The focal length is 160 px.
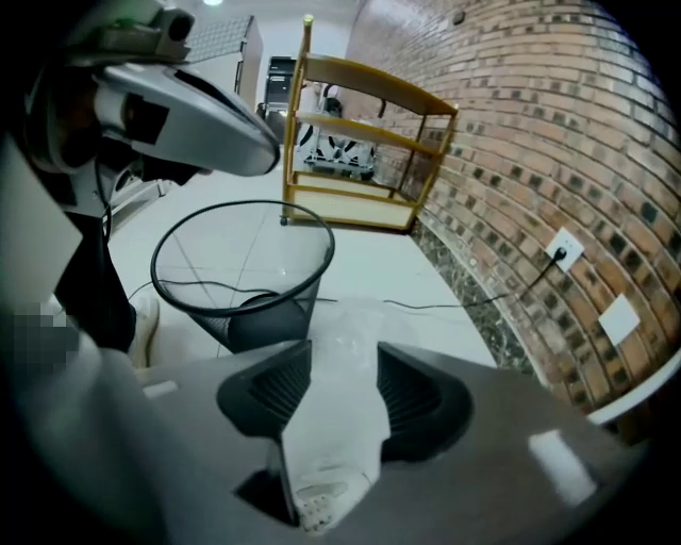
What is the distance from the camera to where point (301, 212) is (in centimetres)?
26.6

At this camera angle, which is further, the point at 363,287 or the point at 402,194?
the point at 402,194

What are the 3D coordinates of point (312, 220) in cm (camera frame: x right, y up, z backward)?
(-4.9, 7.6, -25.6)

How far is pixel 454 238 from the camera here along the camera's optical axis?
0.597 meters

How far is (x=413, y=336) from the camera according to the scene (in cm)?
41.1

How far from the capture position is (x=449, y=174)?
0.592 m

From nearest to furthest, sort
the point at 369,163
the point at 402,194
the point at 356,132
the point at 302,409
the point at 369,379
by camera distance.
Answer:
the point at 302,409 < the point at 369,379 < the point at 356,132 < the point at 402,194 < the point at 369,163

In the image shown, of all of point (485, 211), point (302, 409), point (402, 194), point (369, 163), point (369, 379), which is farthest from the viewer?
point (369, 163)

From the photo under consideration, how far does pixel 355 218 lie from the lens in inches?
28.80

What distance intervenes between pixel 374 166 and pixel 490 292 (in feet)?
4.478

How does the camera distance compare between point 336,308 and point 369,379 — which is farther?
point 336,308

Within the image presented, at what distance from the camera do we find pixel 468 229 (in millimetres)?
530

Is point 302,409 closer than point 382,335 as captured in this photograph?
Yes

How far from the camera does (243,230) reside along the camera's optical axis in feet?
0.868

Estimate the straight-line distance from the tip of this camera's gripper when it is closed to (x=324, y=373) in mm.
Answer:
267

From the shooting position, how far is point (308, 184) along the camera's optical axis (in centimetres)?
83.1

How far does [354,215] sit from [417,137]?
0.597 meters

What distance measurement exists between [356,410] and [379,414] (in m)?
0.048

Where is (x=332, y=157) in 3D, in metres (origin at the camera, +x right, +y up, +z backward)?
(-0.086, 0.958, -1.241)

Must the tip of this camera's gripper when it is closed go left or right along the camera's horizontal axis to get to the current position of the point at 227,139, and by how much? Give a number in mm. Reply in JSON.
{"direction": "left", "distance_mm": 46}

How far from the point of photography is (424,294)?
54.7 centimetres

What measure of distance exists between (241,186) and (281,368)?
52.01 inches

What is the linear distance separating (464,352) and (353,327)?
1.181 ft

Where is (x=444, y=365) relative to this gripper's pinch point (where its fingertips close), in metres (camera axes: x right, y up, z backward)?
(0.052, 0.010, 0.049)

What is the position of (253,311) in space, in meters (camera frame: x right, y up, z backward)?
(-0.071, -0.035, -0.117)

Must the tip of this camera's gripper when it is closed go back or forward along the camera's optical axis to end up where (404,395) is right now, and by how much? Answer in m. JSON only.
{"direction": "back", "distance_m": 0.039}

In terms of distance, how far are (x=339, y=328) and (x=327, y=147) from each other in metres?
1.417
